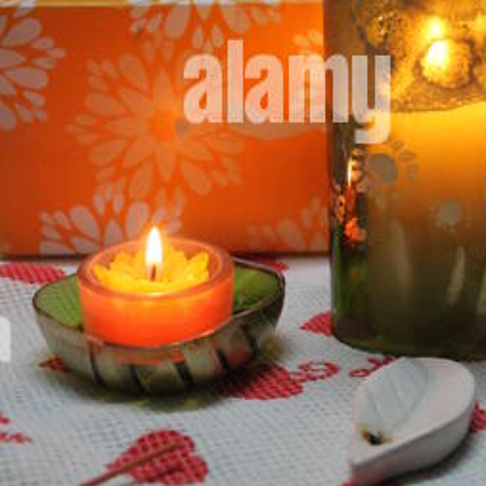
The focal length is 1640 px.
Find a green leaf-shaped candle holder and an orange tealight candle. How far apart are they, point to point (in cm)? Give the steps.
Green leaf-shaped candle holder: pixel (173, 356), depth ≈ 51.3 cm
Orange tealight candle: pixel (155, 291), depth ≈ 52.5 cm
Gap in the image plane ≈ 2.0 cm
Depth gap = 52.5 - 51.3 = 1.2 cm
Distance = sqrt(gap in the image plane^2 + depth gap^2) = sqrt(2.0^2 + 1.2^2) = 2.3 cm
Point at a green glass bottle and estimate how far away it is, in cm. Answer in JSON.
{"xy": [444, 71], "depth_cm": 53.4}
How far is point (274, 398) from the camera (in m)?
0.526
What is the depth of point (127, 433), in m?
0.503
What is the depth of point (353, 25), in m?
0.547
